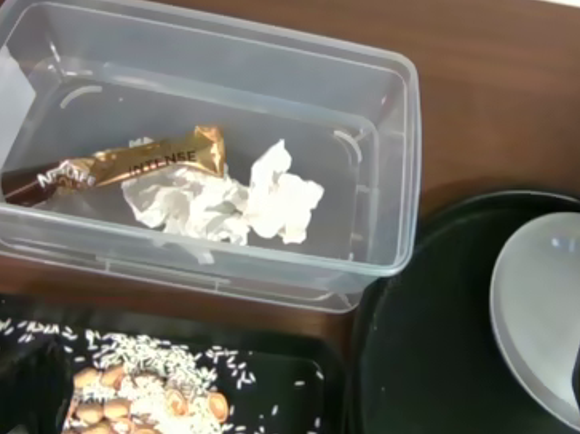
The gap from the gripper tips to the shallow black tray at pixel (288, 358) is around 318 mm.
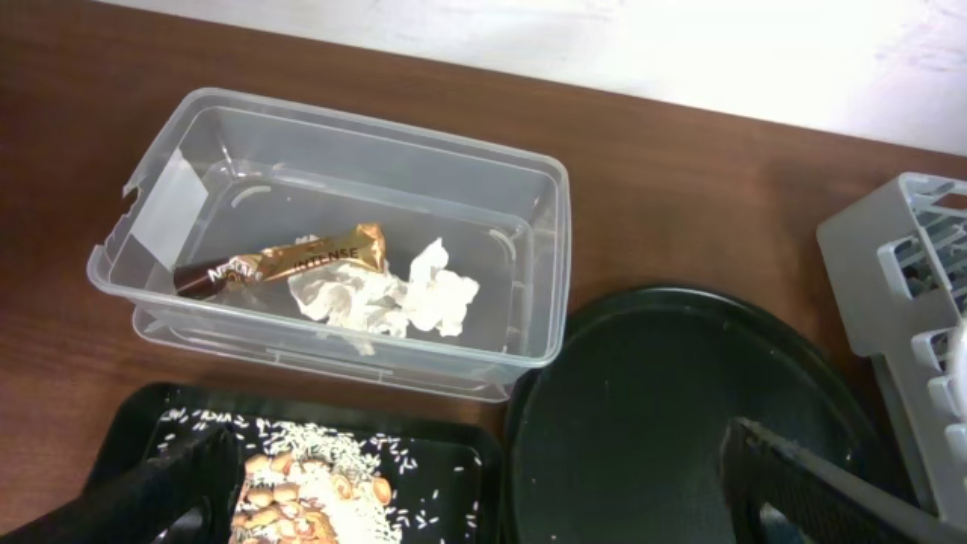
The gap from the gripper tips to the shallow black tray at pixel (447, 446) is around 318 mm.
